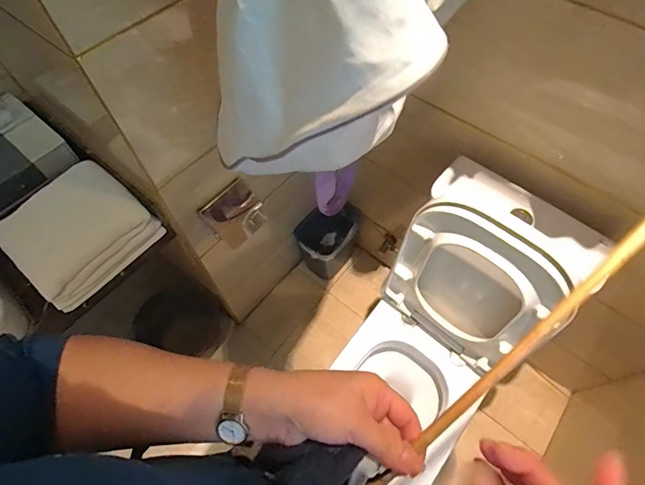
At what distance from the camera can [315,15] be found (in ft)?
0.872

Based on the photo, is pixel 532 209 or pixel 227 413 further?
pixel 532 209

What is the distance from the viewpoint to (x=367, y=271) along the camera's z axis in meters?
1.615

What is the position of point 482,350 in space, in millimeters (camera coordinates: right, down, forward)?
(400, 268, 1011)

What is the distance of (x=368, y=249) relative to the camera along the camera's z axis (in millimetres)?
1515

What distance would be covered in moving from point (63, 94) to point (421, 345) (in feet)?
3.672

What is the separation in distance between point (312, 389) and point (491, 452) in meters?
0.134

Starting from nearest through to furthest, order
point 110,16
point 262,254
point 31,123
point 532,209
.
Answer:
point 110,16 < point 532,209 < point 31,123 < point 262,254

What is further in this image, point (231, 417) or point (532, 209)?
point (532, 209)

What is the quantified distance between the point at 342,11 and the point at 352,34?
1.5cm

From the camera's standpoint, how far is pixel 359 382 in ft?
1.108

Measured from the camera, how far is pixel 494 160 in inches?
42.81

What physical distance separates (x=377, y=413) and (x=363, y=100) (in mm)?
248

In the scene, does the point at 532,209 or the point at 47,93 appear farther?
the point at 47,93

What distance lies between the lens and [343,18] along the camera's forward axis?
0.254 m

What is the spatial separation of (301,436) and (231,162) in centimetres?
30.8

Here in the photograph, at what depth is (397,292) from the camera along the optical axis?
1.079 m

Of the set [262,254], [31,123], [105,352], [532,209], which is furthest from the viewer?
[262,254]

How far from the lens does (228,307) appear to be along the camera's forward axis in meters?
1.418

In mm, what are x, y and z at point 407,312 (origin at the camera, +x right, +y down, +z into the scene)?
(227, 185, 1082)

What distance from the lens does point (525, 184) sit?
1067 mm

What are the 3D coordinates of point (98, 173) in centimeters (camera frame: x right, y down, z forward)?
(-49.8, -15.4, 90.2)

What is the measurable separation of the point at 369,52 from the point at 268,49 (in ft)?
0.319
